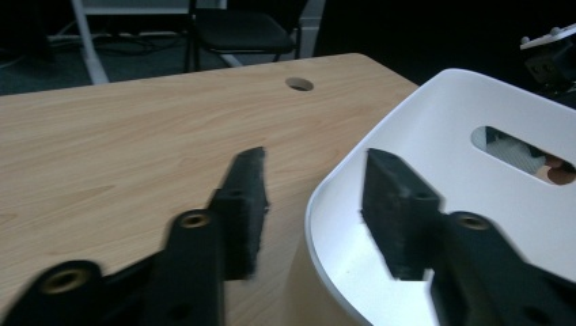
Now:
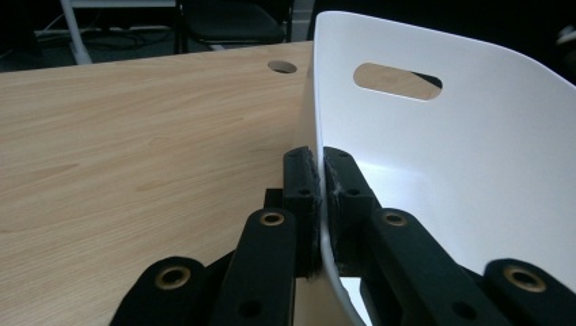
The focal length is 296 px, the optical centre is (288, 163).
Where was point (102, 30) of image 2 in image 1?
[112, 36]
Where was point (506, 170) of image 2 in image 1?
[526, 200]
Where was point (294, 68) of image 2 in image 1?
[310, 85]
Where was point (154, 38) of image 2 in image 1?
[163, 44]
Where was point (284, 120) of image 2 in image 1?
[305, 140]
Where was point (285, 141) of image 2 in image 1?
[308, 162]
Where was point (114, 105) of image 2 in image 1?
[143, 124]
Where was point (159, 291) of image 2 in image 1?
on the gripper
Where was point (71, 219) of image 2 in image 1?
[113, 241]
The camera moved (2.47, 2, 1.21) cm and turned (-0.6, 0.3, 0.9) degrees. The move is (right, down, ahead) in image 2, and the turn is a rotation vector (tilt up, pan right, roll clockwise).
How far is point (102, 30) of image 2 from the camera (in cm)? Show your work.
Same point in image 1: (112, 36)
Lens distortion: small
Corrected for the turn = (112, 36) rotated by (0.6, -0.3, -0.9) degrees = (107, 35)
Shift in x = 107 - 102 = 5 px, too small to triangulate
Depth by eye ≈ 175.7 cm
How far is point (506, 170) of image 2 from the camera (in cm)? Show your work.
Same point in image 1: (526, 200)
Lens distortion: small
Corrected for the turn = (526, 200) rotated by (0.6, -0.3, -0.9) degrees = (524, 193)
Shift in y = 193 - 170 = 23 px
Pixels from centre = 193 - 163 = 30 px
Depth = (focal length · move down - pixels from centre · move ahead) / shift = (296 · 2 - 30 · 1.21) / 23 = (592 - 36.3) / 23 = 555.7 / 23 = 24.2 cm
